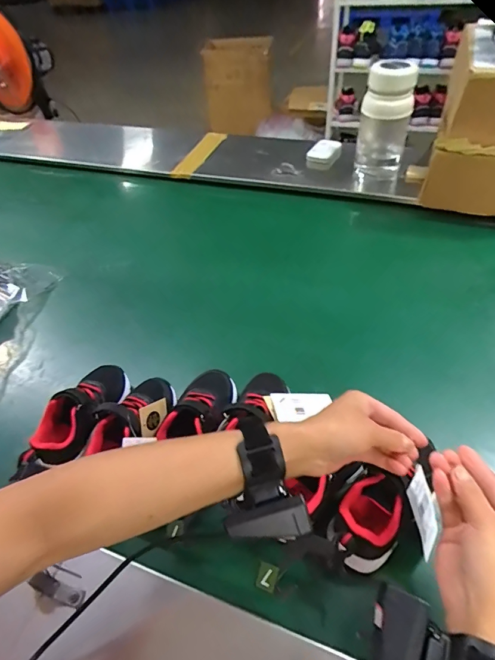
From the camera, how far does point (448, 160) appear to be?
0.712m

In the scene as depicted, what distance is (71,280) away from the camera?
75.2 cm

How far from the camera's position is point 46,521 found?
0.849 feet

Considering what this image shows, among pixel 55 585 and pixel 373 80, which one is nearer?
pixel 55 585

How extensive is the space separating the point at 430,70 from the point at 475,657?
202.5 cm

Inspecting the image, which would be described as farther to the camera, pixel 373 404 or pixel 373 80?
pixel 373 80

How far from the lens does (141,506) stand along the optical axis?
0.953 feet

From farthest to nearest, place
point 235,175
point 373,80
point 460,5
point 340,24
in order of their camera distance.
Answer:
point 340,24
point 460,5
point 235,175
point 373,80

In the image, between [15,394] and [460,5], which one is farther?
[460,5]

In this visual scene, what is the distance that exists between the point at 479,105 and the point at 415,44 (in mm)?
1300

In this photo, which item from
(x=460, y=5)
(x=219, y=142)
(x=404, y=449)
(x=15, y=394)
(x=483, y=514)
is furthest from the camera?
(x=460, y=5)

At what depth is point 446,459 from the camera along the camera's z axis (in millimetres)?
348

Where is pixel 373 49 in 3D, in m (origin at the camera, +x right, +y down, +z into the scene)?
(0.527, -1.175, 1.657)

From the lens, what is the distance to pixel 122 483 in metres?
0.286

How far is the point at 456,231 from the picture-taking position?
0.779 meters

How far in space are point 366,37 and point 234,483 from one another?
192.0 centimetres

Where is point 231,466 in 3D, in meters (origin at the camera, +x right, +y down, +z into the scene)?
(-0.013, 0.110, 0.318)

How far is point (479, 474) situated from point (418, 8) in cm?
187.9

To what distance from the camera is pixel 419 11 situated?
153.9 cm

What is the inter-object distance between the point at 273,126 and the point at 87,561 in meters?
2.200

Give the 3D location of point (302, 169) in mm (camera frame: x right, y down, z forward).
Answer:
(130, -378, 928)

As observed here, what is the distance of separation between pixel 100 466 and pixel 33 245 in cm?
92.4

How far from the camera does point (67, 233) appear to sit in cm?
103.5
